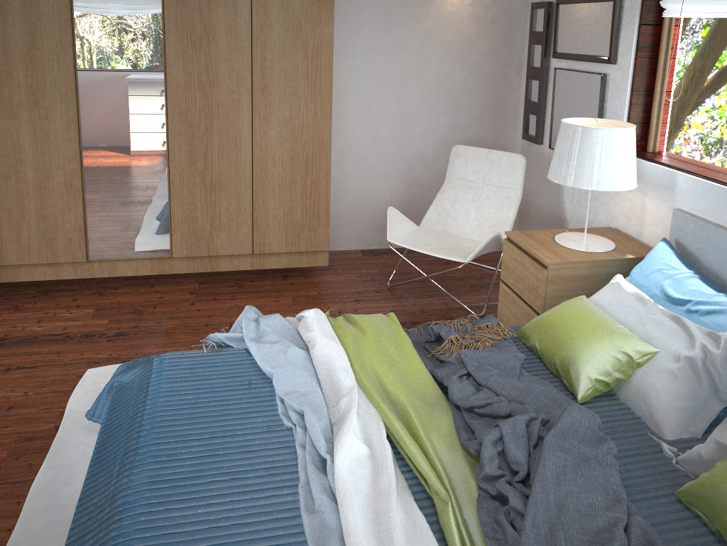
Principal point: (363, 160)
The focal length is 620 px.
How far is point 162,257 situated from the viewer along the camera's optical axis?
136 inches

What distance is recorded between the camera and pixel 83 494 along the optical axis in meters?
1.71

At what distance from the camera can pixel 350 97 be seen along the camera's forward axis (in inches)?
160

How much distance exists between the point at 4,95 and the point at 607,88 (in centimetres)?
310

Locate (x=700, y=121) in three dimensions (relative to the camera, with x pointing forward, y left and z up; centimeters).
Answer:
(287, -156, 18)

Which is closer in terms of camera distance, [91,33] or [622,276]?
[622,276]

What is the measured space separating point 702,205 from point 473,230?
1.35 metres

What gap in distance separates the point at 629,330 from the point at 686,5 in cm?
158

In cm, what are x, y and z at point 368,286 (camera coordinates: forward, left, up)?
(368, -3, -75)

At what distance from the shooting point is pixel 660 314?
2236 mm

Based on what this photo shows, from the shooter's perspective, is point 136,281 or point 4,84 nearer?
point 4,84

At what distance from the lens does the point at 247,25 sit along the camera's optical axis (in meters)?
3.25

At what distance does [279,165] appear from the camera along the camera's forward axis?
3.44 m

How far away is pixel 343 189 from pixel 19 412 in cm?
228

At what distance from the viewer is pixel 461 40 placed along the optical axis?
163 inches

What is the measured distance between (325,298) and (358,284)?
29cm

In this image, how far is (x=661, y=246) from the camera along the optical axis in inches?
106

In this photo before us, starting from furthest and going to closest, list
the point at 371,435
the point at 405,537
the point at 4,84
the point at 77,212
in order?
the point at 77,212 → the point at 4,84 → the point at 371,435 → the point at 405,537

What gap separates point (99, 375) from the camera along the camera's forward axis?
2.65 m

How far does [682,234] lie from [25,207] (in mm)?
3197

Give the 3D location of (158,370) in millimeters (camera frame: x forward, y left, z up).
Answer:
(2178, 720, -738)

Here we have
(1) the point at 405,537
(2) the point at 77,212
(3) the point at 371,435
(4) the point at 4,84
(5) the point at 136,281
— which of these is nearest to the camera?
(1) the point at 405,537

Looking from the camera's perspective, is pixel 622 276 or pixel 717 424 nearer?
pixel 717 424
